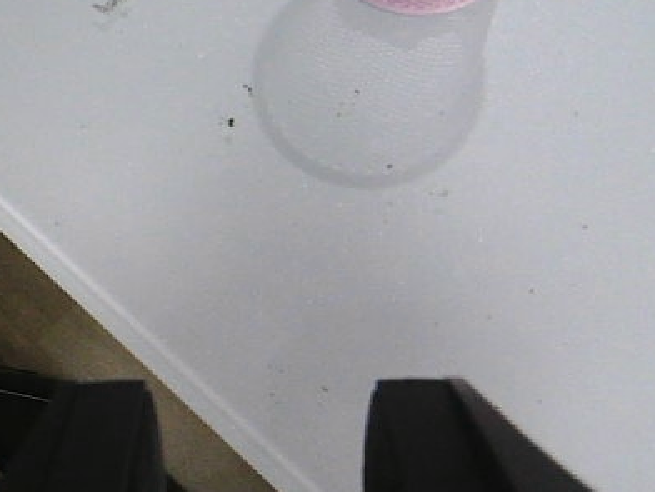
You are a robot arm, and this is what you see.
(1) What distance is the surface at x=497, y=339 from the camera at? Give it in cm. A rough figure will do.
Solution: around 30 cm
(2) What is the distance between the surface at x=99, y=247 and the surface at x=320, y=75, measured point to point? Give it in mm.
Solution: around 112 mm
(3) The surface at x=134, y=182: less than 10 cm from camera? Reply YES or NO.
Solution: NO
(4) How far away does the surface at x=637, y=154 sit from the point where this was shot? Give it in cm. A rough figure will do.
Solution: around 32 cm
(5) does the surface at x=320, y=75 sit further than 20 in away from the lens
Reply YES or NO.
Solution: NO
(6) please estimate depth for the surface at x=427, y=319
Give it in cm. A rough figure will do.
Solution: around 30 cm
